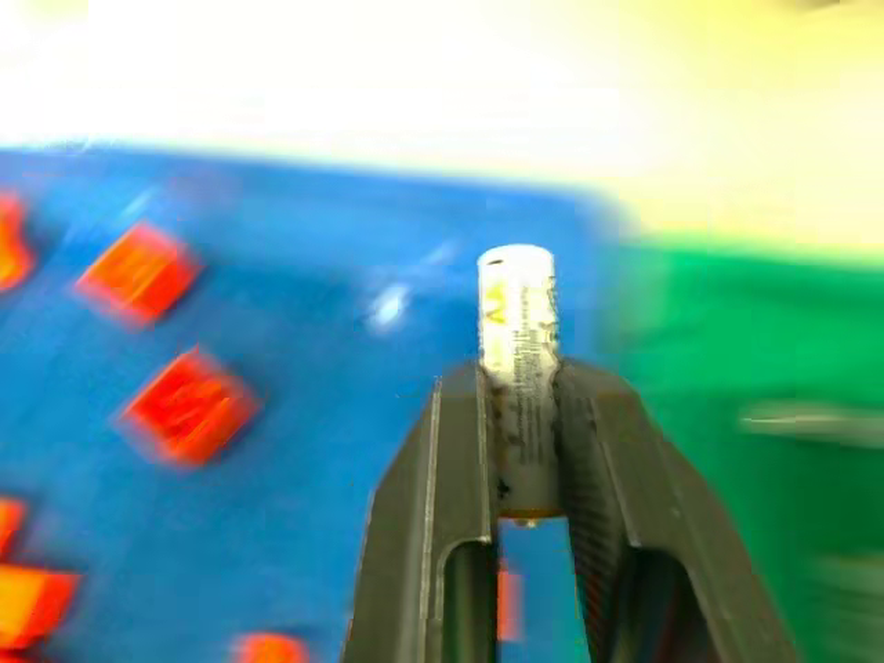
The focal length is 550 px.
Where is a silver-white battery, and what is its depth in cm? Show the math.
Location: (517, 275)
Endpoints: (516, 245), (522, 518)
Span in the image = √((522 − 516)² + (518 − 245)²) = 273 px
Actual span ≈ 4.7 cm
Depth = focal length × actual span / span in the image = 550 × 4.7 / 273 = 9.5 cm
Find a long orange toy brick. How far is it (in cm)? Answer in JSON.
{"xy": [35, 597], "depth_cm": 18.7}
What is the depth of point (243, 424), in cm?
20.9
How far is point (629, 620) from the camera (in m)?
0.06
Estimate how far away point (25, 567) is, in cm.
19.3
